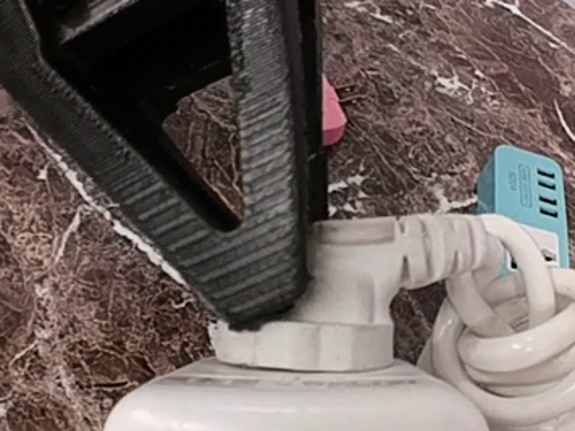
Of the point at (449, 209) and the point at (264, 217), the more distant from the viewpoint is the point at (449, 209).
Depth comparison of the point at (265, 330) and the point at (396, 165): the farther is the point at (396, 165).
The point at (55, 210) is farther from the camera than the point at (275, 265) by 21.9 cm.
